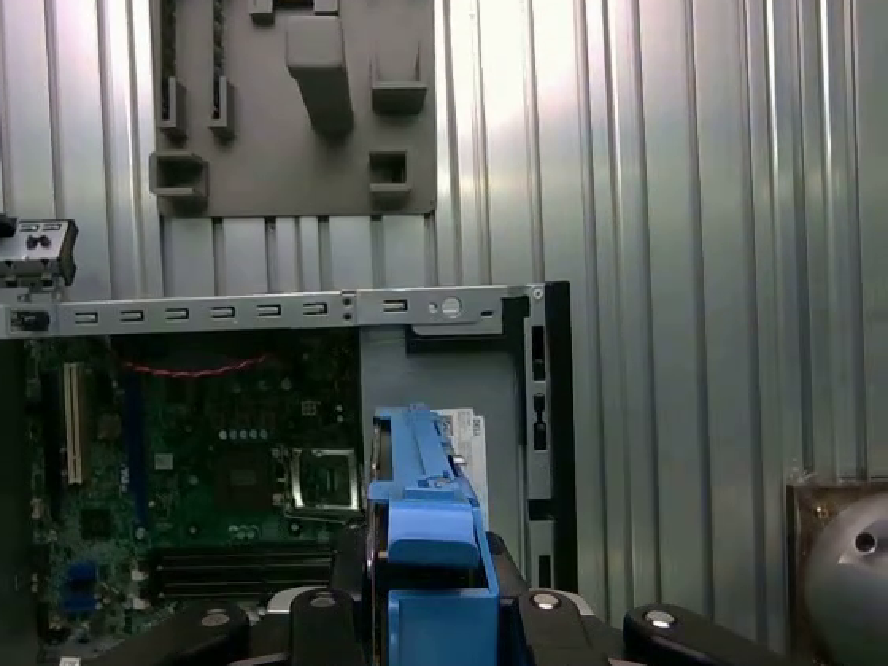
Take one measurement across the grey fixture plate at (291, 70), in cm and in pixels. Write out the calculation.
Actual size ≈ 20.0 cm
Opposite edges: (156, 72), (434, 72)
Apparent size = 434 - 156 = 278 px
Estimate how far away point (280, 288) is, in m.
0.47
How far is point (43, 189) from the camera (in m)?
0.47
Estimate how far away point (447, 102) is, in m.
0.47
